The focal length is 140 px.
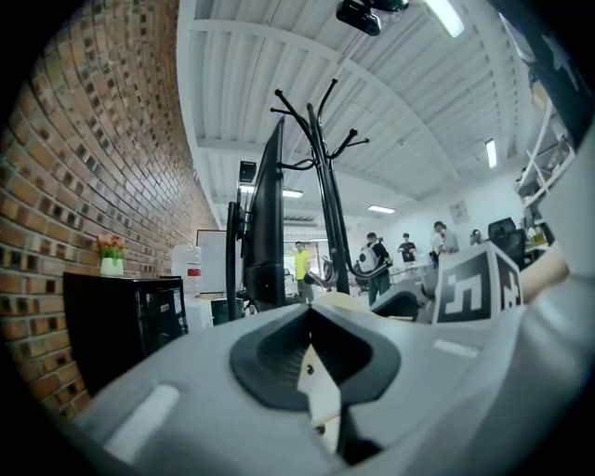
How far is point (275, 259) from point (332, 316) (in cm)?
25.8

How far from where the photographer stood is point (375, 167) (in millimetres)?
2305

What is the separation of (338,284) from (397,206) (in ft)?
15.75

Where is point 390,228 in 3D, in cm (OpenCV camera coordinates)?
(284.9, -27.2, 407.3)

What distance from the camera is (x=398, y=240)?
3817 mm

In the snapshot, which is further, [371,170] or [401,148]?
[371,170]

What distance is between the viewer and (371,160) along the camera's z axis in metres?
2.12

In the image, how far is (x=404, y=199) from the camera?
3.57m

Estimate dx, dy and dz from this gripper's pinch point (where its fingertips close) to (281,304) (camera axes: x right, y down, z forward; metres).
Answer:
(-0.057, 0.103, 0.190)

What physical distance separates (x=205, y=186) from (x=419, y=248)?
506.7 cm

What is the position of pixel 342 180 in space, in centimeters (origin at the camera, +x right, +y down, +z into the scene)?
(81.2, -113.6, 266.9)

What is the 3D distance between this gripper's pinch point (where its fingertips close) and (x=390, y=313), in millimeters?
153

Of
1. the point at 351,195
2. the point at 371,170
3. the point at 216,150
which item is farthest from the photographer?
the point at 351,195

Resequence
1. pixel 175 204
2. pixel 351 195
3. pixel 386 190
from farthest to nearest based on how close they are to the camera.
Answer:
pixel 351 195, pixel 386 190, pixel 175 204

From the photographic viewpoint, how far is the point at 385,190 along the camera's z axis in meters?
2.84

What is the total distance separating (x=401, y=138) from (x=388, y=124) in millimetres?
399

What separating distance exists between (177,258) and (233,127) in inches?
62.65

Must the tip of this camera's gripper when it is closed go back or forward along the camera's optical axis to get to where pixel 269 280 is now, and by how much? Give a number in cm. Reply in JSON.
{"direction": "forward", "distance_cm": 21.5}

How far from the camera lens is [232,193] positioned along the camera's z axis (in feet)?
8.99

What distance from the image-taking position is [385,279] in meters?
2.15

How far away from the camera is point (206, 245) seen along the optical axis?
156.6cm

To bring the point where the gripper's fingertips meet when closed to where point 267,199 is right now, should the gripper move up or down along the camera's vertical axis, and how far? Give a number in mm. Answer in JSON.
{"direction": "up", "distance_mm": 160}

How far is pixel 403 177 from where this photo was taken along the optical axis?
2566 millimetres

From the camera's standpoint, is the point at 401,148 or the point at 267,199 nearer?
the point at 267,199

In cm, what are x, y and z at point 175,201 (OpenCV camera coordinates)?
(-116.9, -32.6, 100.2)

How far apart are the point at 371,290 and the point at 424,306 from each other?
268.0 cm

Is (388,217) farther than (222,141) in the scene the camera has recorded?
Yes
